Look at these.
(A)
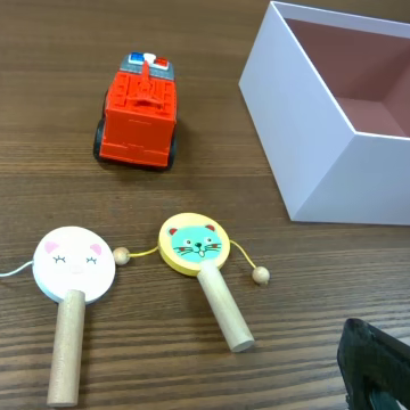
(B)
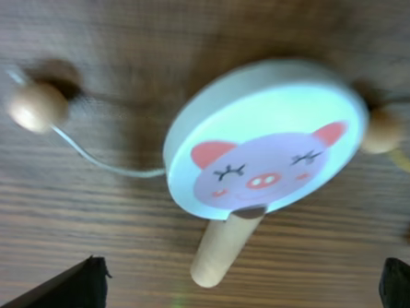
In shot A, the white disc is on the left.
